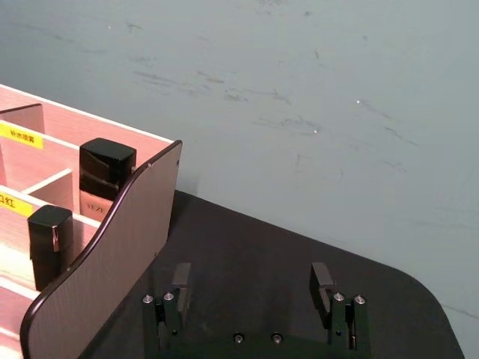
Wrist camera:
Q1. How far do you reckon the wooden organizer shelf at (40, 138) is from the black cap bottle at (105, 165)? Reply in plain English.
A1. The wooden organizer shelf at (40, 138) and the black cap bottle at (105, 165) sit about 97 millimeters from each other.

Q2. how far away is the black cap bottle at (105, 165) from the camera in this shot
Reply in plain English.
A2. The distance from the camera to the black cap bottle at (105, 165) is 228 millimeters.

